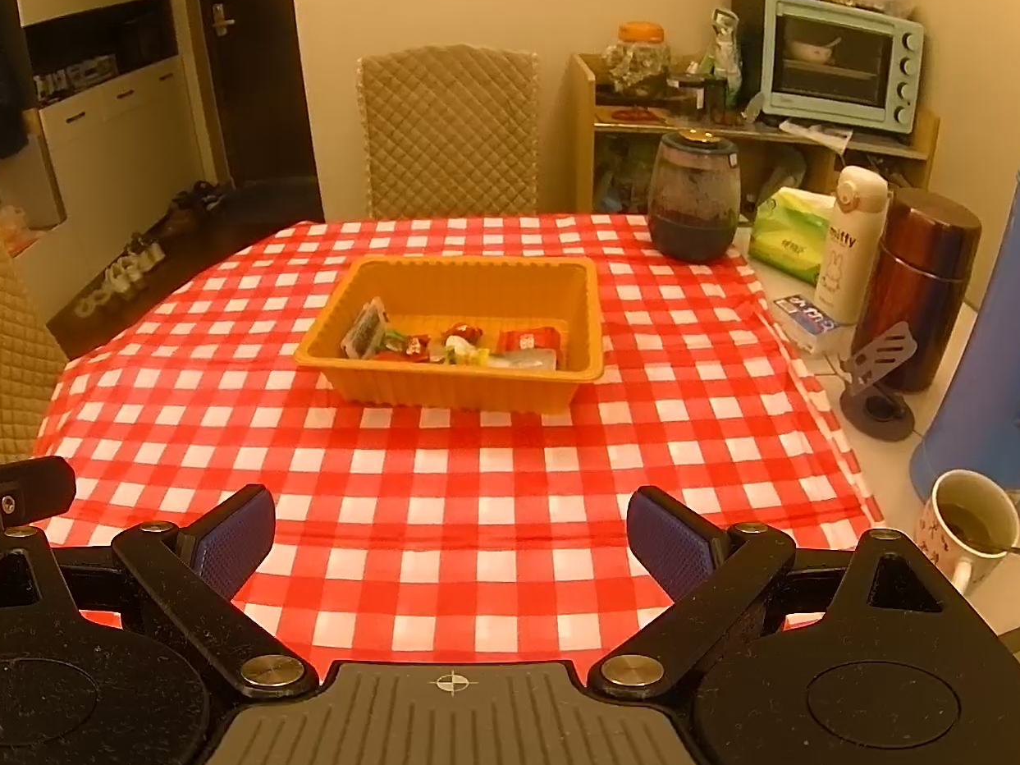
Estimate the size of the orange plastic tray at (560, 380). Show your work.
Actual size ≈ 27.7 cm
Opposite edges: (306, 331), (602, 337)
Size in the image = √((602 − 306)² + (337 − 331)²) = 296 px
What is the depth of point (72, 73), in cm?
225.8
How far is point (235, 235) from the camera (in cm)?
291.5
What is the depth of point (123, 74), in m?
2.43
